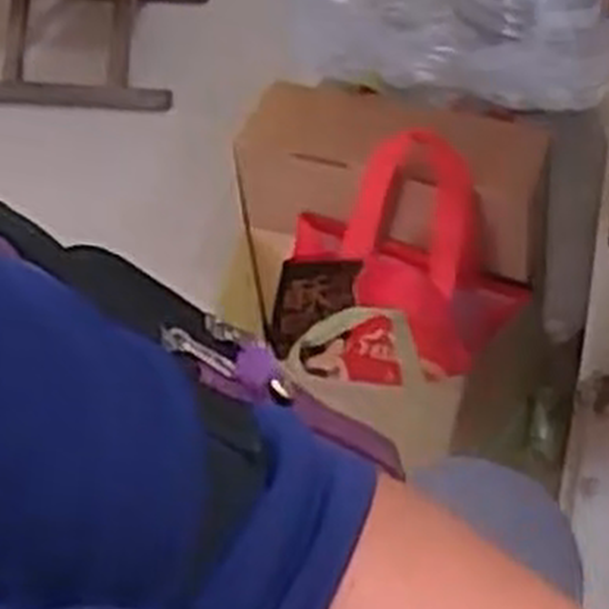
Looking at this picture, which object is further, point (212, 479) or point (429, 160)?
point (429, 160)

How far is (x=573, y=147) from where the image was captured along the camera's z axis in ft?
3.405

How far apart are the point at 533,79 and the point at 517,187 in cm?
11.8

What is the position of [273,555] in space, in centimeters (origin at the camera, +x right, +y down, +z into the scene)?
(-0.7, 6.3, 30.7)

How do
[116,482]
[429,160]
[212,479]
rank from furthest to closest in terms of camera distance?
[429,160]
[212,479]
[116,482]

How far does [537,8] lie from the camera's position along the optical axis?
91.4 cm

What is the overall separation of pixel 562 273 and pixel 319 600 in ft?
2.975

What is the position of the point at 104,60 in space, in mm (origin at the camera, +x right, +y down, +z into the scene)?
(-283, -347, 1653)

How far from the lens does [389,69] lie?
3.352 ft

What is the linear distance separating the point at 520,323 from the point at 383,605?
72.3 cm

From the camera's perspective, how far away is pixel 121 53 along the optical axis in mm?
1650

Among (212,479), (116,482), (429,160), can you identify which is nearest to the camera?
(116,482)

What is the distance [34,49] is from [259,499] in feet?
4.746

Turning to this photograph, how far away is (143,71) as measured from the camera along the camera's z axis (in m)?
1.661

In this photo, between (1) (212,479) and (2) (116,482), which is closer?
(2) (116,482)

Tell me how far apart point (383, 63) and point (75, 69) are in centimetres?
75.4

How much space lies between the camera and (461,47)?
0.975 metres

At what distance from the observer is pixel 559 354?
124.3 cm

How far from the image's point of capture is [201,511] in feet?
0.968

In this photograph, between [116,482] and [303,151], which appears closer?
[116,482]

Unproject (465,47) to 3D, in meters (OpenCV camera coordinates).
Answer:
(0.138, -0.220, 0.972)

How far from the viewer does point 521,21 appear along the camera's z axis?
93.0cm

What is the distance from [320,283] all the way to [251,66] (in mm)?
674
